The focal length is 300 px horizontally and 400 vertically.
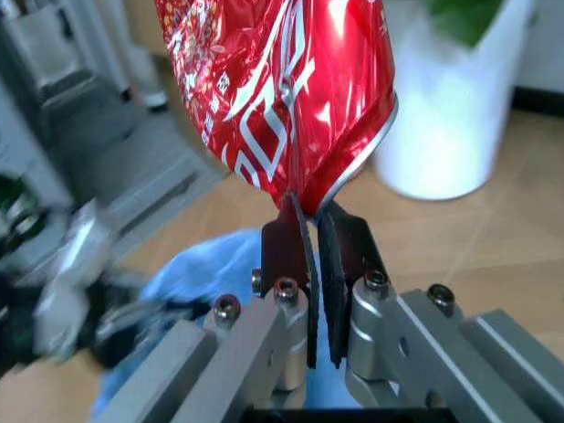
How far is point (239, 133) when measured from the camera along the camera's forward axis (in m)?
0.14

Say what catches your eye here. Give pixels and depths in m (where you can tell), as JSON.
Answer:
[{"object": "can", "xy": [280, 89], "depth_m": 0.117}, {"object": "blue bin", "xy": [203, 262]}]

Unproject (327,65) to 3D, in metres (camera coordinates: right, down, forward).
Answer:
(0.015, -0.037, 0.099)

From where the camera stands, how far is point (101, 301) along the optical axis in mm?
232

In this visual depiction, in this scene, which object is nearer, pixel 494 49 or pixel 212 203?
pixel 494 49

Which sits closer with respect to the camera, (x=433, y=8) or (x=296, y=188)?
(x=296, y=188)

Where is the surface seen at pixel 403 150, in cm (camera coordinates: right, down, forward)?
(32.5, -12.2, 79.0)

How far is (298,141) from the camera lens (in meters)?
0.11

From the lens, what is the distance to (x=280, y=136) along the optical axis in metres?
0.12

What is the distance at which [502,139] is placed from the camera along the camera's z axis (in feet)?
3.00

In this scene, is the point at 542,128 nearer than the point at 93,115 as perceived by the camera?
Yes

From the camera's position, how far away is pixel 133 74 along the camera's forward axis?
1.61 metres

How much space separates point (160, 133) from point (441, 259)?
129.0 centimetres

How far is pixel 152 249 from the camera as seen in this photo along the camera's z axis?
3.046 feet

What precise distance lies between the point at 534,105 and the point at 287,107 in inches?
46.85

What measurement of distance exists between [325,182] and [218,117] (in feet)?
0.20

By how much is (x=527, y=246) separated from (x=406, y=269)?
0.27m

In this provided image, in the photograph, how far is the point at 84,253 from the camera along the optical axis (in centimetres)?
21.7
